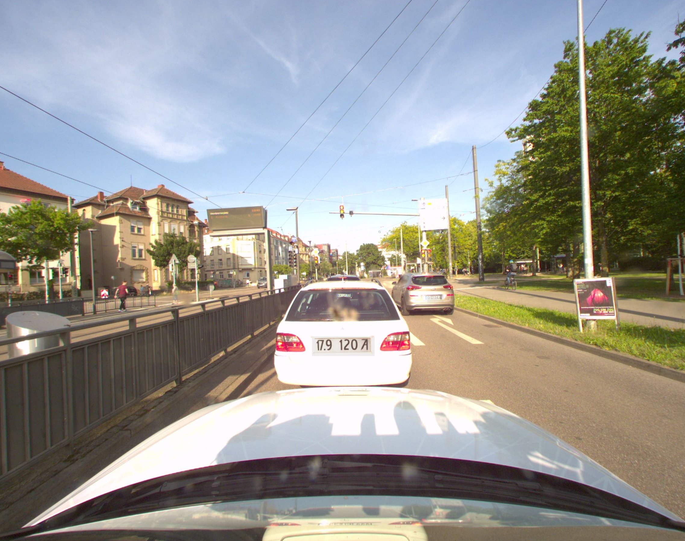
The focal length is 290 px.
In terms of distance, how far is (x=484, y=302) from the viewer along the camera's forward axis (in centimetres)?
1254

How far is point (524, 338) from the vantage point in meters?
6.81

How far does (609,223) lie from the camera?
1502 centimetres

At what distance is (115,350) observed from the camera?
2.76 metres

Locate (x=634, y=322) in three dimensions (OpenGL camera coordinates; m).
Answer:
(6.88, -1.22, -6.86)

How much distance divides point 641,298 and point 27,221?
42.7m

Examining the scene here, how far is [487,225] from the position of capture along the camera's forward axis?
2308 cm

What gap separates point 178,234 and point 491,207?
159ft

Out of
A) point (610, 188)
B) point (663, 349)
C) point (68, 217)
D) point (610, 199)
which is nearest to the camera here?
point (663, 349)

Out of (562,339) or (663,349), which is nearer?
(663,349)

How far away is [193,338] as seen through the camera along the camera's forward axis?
411 cm

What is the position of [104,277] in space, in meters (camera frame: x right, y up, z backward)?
(-36.99, -1.05, -45.72)

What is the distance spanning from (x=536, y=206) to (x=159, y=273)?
50.9m

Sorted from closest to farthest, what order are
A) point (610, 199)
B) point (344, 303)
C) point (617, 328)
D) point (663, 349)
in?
1. point (344, 303)
2. point (663, 349)
3. point (617, 328)
4. point (610, 199)

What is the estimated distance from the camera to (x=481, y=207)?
2503 cm

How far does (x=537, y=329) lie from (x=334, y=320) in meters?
6.34

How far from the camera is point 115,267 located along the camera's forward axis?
44.4m

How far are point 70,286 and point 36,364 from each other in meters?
41.4

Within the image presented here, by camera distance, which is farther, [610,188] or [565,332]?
[610,188]

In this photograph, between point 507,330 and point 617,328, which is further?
point 507,330

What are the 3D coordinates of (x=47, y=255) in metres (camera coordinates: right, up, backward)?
(-29.38, 1.43, -29.40)

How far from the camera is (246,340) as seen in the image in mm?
6114

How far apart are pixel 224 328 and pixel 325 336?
97.1 inches
